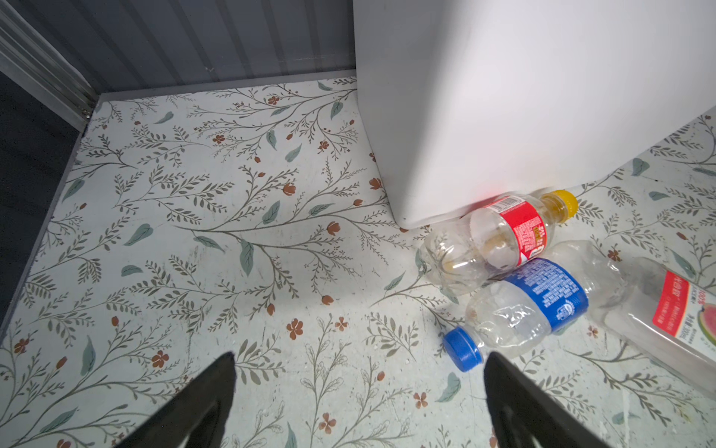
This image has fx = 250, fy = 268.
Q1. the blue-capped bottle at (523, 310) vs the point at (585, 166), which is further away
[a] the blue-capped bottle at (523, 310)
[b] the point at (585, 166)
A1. b

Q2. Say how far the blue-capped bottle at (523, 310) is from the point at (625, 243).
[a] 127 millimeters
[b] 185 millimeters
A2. b

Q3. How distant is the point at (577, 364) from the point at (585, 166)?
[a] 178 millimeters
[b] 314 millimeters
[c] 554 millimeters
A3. a

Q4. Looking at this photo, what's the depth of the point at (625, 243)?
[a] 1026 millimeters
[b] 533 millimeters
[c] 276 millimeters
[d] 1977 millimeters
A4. c

